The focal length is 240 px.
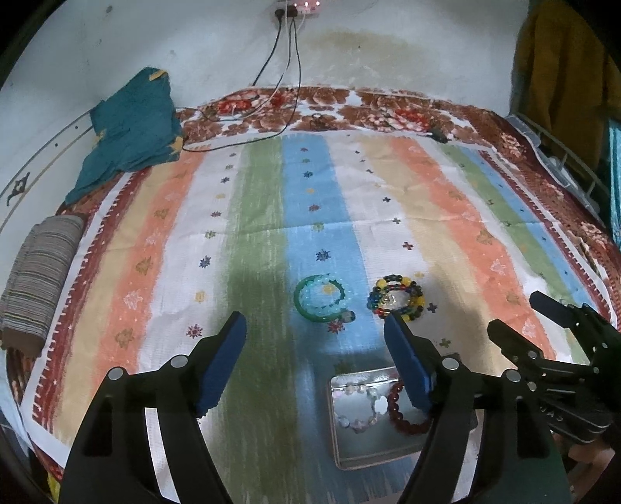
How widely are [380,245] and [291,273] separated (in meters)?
0.150

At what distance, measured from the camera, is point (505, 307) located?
301mm

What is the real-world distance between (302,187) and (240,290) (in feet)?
0.853

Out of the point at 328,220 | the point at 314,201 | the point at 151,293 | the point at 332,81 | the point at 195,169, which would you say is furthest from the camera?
the point at 332,81

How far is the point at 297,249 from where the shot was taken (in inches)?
14.78

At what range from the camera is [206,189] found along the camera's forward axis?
1.556 feet

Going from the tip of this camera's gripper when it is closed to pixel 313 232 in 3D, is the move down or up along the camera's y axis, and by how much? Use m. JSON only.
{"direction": "up", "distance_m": 0.075}

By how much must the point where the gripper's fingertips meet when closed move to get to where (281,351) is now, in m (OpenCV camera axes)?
(-0.040, 0.080, 0.138)

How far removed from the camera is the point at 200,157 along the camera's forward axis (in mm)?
571

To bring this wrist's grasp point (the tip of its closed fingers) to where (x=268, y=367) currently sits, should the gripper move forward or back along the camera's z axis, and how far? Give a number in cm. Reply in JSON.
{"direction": "forward", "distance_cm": 12.3}

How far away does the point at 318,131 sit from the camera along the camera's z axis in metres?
0.671

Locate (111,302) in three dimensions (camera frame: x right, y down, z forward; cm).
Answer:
(-34.5, 7.9, 29.1)

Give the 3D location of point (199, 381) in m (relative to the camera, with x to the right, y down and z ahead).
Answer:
(-0.041, 0.044, 0.069)

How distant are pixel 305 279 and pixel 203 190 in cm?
32.0

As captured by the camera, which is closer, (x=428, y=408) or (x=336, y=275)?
(x=428, y=408)

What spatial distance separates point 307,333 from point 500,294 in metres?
0.333

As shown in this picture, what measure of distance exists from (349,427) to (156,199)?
1.893ft

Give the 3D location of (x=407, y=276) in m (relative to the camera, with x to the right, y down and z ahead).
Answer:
(0.141, 0.031, 0.343)

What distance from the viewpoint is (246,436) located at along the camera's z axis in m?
0.197

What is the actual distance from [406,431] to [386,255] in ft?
0.849

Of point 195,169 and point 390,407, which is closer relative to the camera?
point 390,407

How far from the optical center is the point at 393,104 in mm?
766

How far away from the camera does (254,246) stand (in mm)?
376

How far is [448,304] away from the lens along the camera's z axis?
0.310 metres

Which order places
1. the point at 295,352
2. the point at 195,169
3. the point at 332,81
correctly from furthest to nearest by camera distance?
the point at 332,81
the point at 195,169
the point at 295,352

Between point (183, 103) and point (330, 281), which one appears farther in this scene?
point (183, 103)

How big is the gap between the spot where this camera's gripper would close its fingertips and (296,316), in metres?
0.179
